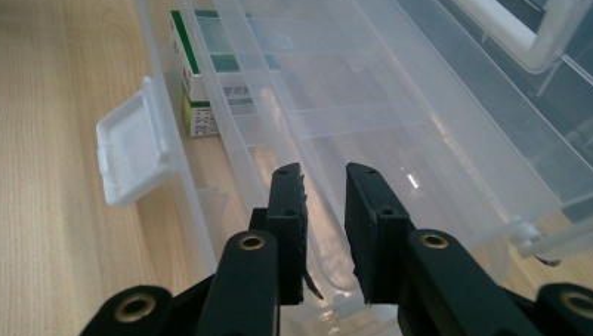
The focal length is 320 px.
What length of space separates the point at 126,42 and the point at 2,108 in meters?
0.14

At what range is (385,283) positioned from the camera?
75mm

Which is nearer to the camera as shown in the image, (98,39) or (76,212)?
(76,212)

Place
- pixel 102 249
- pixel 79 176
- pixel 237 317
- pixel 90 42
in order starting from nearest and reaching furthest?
pixel 237 317
pixel 102 249
pixel 79 176
pixel 90 42

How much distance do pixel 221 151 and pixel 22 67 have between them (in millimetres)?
198

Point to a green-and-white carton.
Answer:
(207,85)

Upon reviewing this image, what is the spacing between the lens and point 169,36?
302 mm

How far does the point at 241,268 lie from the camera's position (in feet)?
0.21

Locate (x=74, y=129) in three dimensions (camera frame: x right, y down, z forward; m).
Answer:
(-0.191, -0.033, 0.276)

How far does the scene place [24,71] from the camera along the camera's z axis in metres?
0.29

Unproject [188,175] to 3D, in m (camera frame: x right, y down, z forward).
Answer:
(-0.058, 0.004, 0.174)

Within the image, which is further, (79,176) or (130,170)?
(79,176)

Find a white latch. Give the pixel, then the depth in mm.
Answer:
(129, 148), 209 mm

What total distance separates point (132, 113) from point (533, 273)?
412mm

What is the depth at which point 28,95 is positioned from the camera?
282 millimetres

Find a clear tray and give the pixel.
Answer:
(400, 138)

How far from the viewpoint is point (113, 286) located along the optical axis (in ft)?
0.72

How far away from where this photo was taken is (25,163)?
0.25 m

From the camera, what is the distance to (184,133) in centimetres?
30.5

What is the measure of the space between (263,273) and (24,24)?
1.355ft
